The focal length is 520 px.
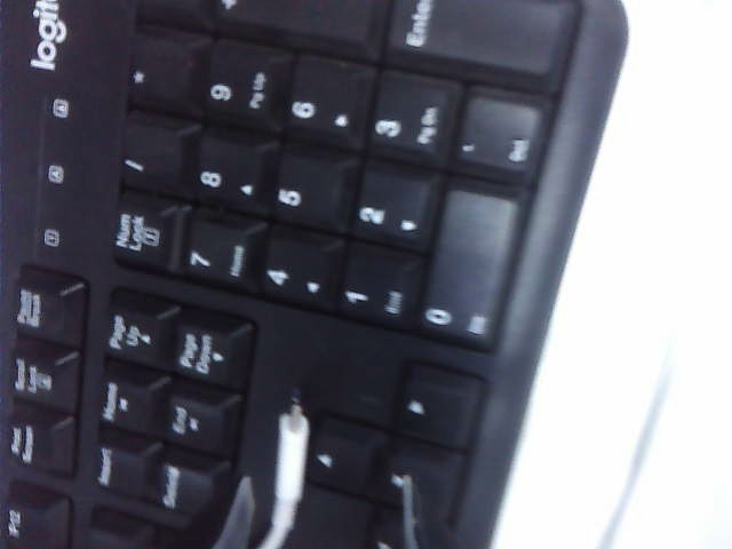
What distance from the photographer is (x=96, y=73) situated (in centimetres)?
12.0

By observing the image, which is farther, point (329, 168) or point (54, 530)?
point (54, 530)

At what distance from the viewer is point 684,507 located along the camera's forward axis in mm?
132

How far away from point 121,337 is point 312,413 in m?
0.050

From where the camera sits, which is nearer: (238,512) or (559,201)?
(238,512)

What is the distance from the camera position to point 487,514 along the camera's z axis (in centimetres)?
12.6

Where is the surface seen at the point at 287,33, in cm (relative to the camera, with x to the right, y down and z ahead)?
(-1.8, -5.0, 10.9)

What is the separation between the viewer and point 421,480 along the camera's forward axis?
12.2 centimetres

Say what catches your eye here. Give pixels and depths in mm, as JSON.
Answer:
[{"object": "white plug", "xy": [291, 452], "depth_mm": 119}, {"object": "keyboard", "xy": [344, 170], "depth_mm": 112}]

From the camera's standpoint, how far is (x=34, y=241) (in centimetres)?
13.1

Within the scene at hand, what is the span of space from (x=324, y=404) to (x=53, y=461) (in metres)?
0.077

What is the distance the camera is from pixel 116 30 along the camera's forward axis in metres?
0.117

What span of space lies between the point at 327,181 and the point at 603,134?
0.190ft

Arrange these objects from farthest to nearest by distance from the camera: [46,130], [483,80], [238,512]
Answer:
1. [46,130]
2. [483,80]
3. [238,512]

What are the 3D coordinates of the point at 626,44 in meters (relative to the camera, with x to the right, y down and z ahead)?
(0.049, -0.045, 0.102)

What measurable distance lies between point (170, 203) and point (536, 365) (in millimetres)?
92

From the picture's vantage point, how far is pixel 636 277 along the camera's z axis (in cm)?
12.3

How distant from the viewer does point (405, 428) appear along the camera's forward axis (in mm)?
121
